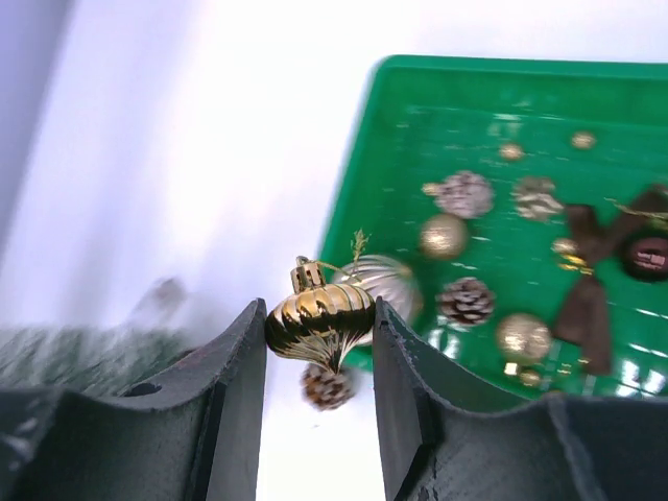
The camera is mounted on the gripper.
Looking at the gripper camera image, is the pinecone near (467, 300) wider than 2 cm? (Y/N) Y
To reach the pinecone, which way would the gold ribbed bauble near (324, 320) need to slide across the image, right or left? right
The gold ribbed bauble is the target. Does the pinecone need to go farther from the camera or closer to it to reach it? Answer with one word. closer
